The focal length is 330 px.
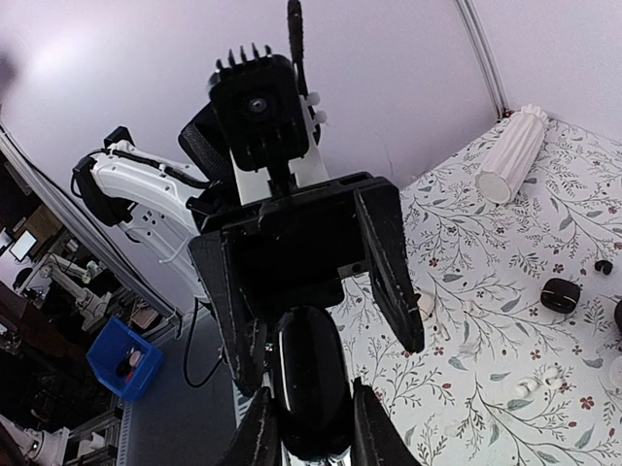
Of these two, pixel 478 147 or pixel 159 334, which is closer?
pixel 478 147

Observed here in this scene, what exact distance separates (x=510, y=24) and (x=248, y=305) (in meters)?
0.760

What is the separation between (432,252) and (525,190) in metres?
0.212

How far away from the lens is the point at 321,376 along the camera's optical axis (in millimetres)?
84

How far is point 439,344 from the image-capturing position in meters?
0.413

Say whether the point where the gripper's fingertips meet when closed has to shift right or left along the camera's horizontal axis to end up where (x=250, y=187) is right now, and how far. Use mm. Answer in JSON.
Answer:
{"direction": "left", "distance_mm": 44}

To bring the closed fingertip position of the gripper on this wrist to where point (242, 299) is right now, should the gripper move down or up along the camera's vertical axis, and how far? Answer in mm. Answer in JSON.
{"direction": "up", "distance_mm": 20}

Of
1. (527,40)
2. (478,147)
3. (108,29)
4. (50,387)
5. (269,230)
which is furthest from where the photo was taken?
(50,387)

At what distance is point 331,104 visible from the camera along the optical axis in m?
0.666

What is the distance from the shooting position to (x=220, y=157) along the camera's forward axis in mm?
234

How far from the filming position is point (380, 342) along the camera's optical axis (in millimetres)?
470

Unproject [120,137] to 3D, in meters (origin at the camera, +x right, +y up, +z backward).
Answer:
(-0.262, 0.128, -0.390)

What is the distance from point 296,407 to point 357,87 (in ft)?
2.260

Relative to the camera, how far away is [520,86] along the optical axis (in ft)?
2.090

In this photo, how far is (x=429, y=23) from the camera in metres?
0.621

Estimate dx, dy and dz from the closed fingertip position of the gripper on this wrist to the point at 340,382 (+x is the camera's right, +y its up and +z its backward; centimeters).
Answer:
(0.7, 1.0, 0.9)

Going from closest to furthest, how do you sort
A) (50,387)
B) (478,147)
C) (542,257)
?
(542,257) → (478,147) → (50,387)

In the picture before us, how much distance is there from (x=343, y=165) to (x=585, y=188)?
1.666 ft

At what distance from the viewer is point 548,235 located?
16.63 inches

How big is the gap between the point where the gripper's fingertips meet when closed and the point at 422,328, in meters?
0.047

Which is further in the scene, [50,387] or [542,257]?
[50,387]

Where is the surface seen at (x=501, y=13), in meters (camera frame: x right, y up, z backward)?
(0.411, 0.471, -0.527)

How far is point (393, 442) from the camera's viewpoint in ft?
0.198

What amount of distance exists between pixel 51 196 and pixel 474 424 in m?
0.867

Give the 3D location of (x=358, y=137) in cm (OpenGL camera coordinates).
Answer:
(10.3, 20.8, -71.4)

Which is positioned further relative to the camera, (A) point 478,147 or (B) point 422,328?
(A) point 478,147

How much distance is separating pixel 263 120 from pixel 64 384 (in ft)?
12.325
